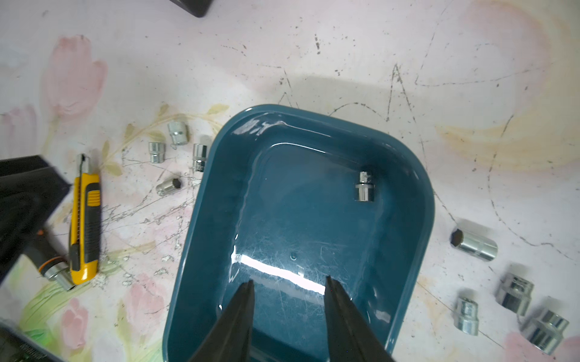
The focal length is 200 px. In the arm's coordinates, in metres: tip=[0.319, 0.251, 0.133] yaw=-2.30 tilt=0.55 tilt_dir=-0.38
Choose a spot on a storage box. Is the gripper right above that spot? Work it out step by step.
Storage box: pixel (298, 219)
Going straight down, the gripper lands at: (311, 236)
Error right in the image ≈ -0.014 m
Error up in the image ≈ 0.016 m
Image right, in the arm's axes = (cos(yaw), sin(yaw)) = (cos(-2.30), sin(-2.30)) = (-0.666, -0.746)
Image up, in the arm's axes = (-sin(yaw), cos(yaw)) = (0.746, -0.666)
Move = error right × image right + error up × image up = -0.014 × (-0.666, -0.746) + 0.016 × (0.746, -0.666) = (0.021, 0.000) m
New position = tip + move = (0.319, 0.251) + (0.021, 0.000) = (0.340, 0.251) m
Length of the move = √(0.021² + 0.000²) = 0.021 m
Lined up (within 0.02 m)? 0.021 ≥ 0.02, so no
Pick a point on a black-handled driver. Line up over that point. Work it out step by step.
Black-handled driver: pixel (53, 266)
Going straight down, the gripper lands at: (311, 236)
Error right in the image ≈ -0.344 m
Error up in the image ≈ -0.056 m
Image right, in the arm's axes = (cos(yaw), sin(yaw)) = (cos(-2.30), sin(-2.30)) = (-0.666, -0.746)
Image up, in the arm's axes = (-sin(yaw), cos(yaw)) = (0.746, -0.666)
Move = error right × image right + error up × image up = -0.344 × (-0.666, -0.746) + (-0.056) × (0.746, -0.666) = (0.187, 0.294) m
New position = tip + move = (0.319, 0.251) + (0.187, 0.294) = (0.506, 0.545) m
Length of the move = √(0.187² + 0.294²) = 0.348 m
Lined up before moving (within 0.02 m)? 0.348 ≥ 0.02, so no
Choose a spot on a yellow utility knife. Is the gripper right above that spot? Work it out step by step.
Yellow utility knife: pixel (85, 219)
Going straight down, the gripper lands at: (311, 236)
Error right in the image ≈ -0.287 m
Error up in the image ≈ 0.005 m
Image right, in the arm's axes = (cos(yaw), sin(yaw)) = (cos(-2.30), sin(-2.30)) = (-0.666, -0.746)
Image up, in the arm's axes = (-sin(yaw), cos(yaw)) = (0.746, -0.666)
Move = error right × image right + error up × image up = -0.287 × (-0.666, -0.746) + 0.005 × (0.746, -0.666) = (0.195, 0.211) m
New position = tip + move = (0.319, 0.251) + (0.195, 0.211) = (0.514, 0.462) m
Length of the move = √(0.195² + 0.211²) = 0.287 m
Lined up (within 0.02 m)? 0.287 ≥ 0.02, so no
